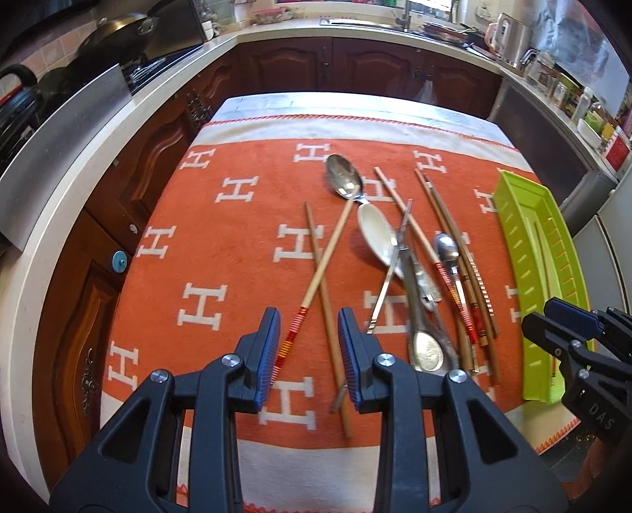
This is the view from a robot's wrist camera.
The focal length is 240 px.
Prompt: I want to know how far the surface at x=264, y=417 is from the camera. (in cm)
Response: 16.0

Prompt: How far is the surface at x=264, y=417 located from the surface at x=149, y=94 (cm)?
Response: 51.4

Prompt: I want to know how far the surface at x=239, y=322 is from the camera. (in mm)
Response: 205

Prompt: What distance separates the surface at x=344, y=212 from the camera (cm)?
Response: 25.8

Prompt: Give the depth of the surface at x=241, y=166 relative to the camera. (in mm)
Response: 313

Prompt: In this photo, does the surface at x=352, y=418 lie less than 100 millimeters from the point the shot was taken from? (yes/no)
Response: no

